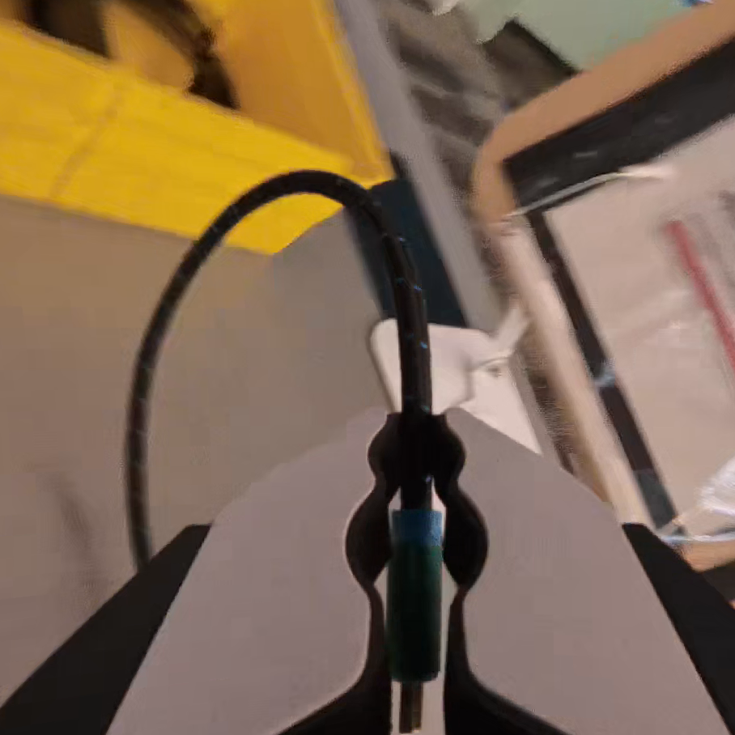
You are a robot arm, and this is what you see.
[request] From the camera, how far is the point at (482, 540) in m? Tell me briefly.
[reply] Somewhere near 0.089 m.
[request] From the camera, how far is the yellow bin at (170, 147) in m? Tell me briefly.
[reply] Somewhere near 0.336 m.
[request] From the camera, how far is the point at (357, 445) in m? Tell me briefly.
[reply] Somewhere near 0.113 m.
